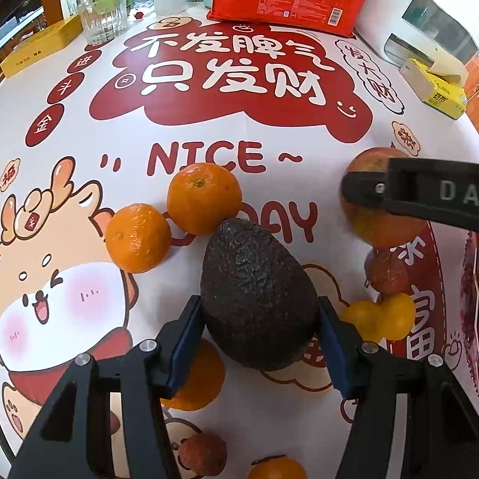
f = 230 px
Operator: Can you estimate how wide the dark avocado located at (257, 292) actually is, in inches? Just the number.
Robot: 2.7
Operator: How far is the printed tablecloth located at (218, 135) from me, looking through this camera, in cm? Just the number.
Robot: 18.0
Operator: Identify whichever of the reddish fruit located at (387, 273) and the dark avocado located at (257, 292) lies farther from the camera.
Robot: reddish fruit
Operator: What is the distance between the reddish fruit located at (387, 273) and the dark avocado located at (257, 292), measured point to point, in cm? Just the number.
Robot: 10.9
